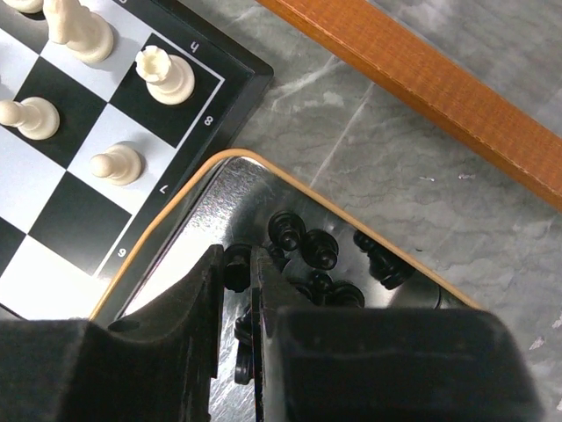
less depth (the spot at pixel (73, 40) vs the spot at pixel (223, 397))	spot at pixel (73, 40)
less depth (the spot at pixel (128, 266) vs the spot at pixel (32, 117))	spot at pixel (32, 117)
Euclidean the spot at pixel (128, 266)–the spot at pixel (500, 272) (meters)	0.162
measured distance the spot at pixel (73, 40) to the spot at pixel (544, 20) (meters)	0.184
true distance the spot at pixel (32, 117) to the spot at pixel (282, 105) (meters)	0.096
